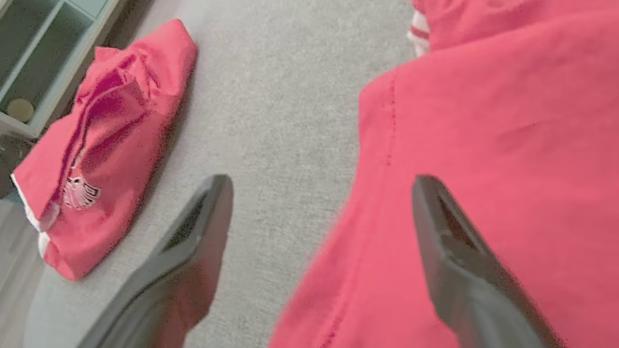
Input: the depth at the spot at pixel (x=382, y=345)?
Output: The camera is 11.7 centimeters from the spot at pixel (x=382, y=345).
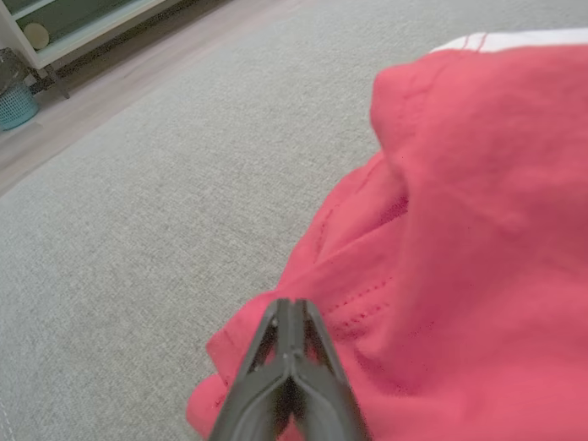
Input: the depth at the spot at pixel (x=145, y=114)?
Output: The camera is 37.4 centimeters from the spot at pixel (x=145, y=114).
